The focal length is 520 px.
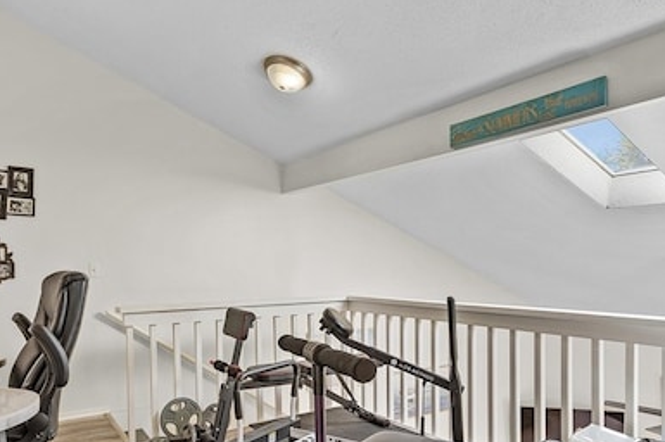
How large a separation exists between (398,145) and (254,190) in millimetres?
1706

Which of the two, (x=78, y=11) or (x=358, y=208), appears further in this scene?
(x=358, y=208)

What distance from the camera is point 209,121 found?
445cm

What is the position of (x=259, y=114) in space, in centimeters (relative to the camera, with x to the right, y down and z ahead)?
(-54, -77, 395)

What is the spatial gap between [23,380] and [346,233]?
349cm

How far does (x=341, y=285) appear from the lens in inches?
199

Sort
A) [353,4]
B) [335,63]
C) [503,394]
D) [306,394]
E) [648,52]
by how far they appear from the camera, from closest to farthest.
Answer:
[648,52] < [353,4] < [335,63] < [306,394] < [503,394]

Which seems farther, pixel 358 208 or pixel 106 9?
pixel 358 208

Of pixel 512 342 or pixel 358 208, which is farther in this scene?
pixel 358 208

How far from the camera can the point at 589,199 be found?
3.39 m

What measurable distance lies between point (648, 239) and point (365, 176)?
6.25ft

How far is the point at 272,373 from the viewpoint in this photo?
9.17ft

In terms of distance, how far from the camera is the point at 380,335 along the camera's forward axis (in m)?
3.77

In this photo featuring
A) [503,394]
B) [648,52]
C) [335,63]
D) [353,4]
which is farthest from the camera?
[503,394]

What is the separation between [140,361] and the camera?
4.03 metres

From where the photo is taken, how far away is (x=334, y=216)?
16.6 feet

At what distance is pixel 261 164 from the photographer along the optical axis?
4.73 metres

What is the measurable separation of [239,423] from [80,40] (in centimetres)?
304

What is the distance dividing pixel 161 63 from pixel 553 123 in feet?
8.71

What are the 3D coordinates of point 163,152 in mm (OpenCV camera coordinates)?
(-1400, -550, 4335)

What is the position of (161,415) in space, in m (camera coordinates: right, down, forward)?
(-1.07, 1.21, 3.14)

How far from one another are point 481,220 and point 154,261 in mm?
2649

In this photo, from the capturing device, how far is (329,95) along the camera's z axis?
11.0 ft
